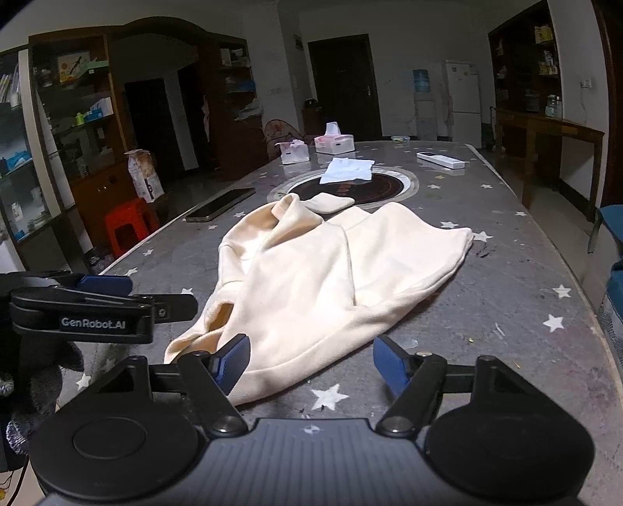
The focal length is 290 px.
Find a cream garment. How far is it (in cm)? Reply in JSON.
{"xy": [312, 289], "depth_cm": 25.1}
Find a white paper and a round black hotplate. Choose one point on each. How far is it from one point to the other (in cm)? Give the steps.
White paper: at (342, 169), depth ≈ 66.1 cm
Round black hotplate: at (384, 187), depth ≈ 54.0 cm
Difference in the image plane ≈ 10.2 cm
Depth difference = 66.1 − 54.0 = 12.1 cm
Distance = √(difference in the image plane² + depth difference²) = √(10.2² + 12.1²) = 15.8 cm
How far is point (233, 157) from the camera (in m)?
3.659
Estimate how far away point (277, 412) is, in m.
0.176
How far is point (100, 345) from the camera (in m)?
0.253
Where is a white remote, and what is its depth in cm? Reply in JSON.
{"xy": [442, 160], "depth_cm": 61.4}
